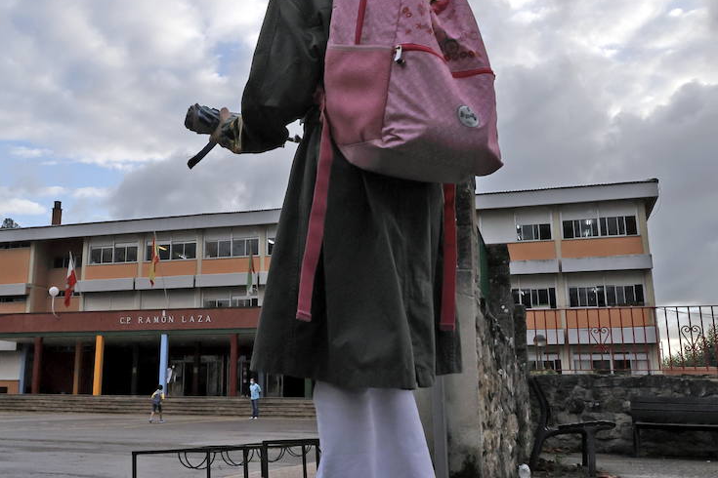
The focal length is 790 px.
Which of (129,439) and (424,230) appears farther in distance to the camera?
(129,439)

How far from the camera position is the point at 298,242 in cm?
212

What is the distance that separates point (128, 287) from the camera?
45453 millimetres

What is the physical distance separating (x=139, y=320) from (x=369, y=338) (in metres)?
37.9

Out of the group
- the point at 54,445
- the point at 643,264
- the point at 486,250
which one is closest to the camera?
the point at 486,250

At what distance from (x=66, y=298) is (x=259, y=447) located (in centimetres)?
4142

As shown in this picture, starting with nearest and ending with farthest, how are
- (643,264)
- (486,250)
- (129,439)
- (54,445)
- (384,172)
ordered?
(384,172) < (486,250) < (54,445) < (129,439) < (643,264)

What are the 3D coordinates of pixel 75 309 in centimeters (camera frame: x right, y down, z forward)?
(-1768, 445, 4735)

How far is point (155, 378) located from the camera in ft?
148

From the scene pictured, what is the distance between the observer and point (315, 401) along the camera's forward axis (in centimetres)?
207

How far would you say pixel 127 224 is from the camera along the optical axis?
46.0 m

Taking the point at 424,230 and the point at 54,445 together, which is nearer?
the point at 424,230

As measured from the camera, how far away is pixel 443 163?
199 centimetres

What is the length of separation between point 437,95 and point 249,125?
0.51 meters

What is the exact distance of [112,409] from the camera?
110ft

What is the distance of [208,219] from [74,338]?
9.95 m

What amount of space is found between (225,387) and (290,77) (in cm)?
4202

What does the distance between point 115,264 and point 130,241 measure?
1.67 meters

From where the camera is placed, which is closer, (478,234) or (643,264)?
(478,234)

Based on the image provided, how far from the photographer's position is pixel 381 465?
2.14 metres

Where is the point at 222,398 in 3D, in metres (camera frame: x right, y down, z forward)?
(-6.02, 6.97, 34.12)

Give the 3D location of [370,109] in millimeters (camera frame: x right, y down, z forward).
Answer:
(25, -321, 1952)

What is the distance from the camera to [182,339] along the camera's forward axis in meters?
41.9
